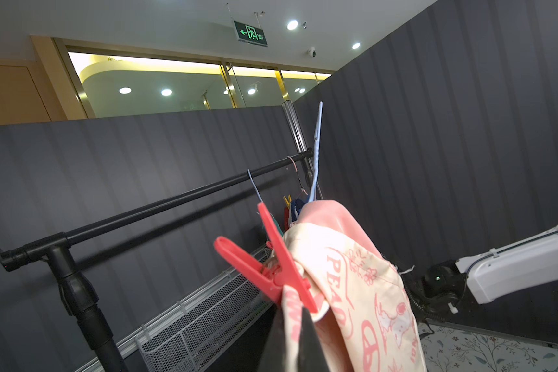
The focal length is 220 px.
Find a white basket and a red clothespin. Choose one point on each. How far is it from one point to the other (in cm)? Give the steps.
White basket: at (181, 343), depth ≈ 50.9 cm
Red clothespin: at (270, 280), depth ≈ 10.1 cm
Gap in the image plane ≈ 37.7 cm
Depth gap = 50.9 − 10.1 = 40.8 cm
Straight-line distance = √(gap in the image plane² + depth gap²) = √(37.7² + 40.8²) = 55.6 cm
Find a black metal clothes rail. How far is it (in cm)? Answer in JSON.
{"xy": [49, 249], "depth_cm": 28.6}
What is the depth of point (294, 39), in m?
2.654
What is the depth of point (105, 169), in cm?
50.8
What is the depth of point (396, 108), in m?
0.718
